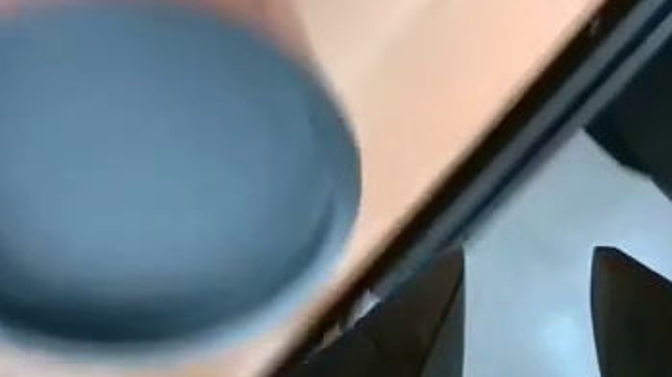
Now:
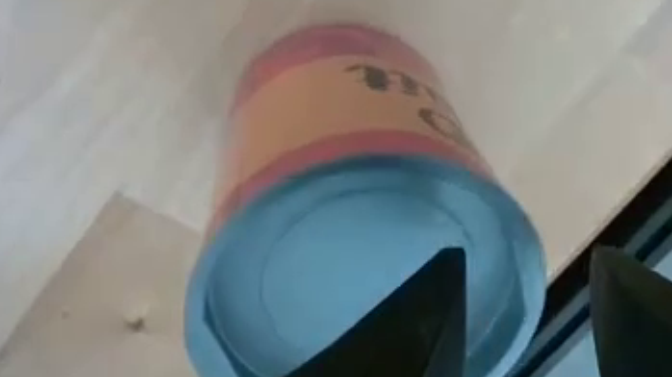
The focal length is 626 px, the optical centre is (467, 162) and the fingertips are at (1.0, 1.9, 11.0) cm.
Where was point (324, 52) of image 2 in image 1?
out of view
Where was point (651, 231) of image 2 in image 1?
[530, 139]
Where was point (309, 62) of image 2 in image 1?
out of view
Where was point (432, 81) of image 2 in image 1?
out of view
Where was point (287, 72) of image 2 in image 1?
out of view
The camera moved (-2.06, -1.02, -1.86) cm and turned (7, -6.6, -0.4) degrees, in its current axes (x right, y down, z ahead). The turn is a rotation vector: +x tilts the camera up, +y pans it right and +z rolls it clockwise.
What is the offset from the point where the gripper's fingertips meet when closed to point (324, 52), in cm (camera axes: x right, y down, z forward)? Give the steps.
Match in image 1: out of view, so can't triangulate
Depth by eye ≈ 15.8 cm
Right of the camera = (x - centre x) · depth / focal length = (324 - 467) · 15.8 / 626 = -3.6 cm
Down from the camera = (y - centre y) · depth / focal length = (52 - 162) · 15.8 / 626 = -2.8 cm
From the fingertips = (right, down, depth) - fingertips = (-3.6, -2.8, 15.8) - (1.0, 1.9, 11.0) = (-4.6, -4.7, 4.8) cm
Between the fingers? no
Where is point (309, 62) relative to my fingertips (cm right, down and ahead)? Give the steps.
Match in image 1: out of view, so can't triangulate
Depth by eye ≈ 15.2 cm
Right of the camera = (x - centre x) · depth / focal length = (309 - 467) · 15.2 / 626 = -3.8 cm
Down from the camera = (y - centre y) · depth / focal length = (62 - 162) · 15.2 / 626 = -2.4 cm
From the fingertips = (right, down, depth) - fingertips = (-3.8, -2.4, 15.2) - (1.0, 1.9, 11.0) = (-4.8, -4.3, 4.2) cm
Between the fingers? no
